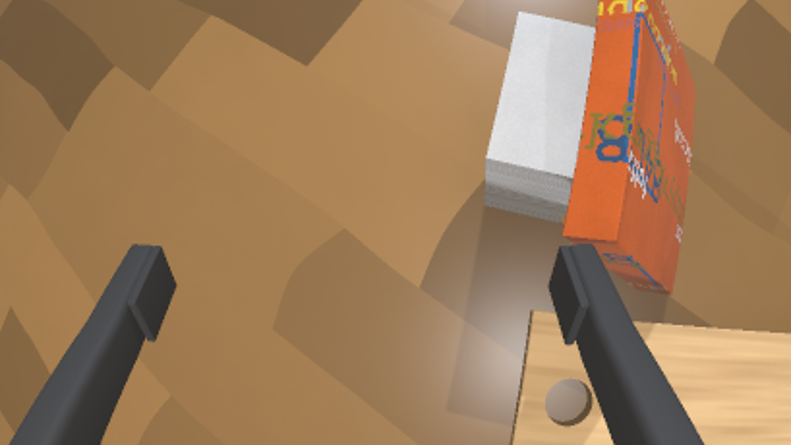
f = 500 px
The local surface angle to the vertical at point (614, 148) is 58°.
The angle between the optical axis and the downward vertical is 15°.
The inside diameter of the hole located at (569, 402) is 2 centimeters.
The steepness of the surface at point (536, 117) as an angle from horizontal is 0°.
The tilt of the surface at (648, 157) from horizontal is 58°.
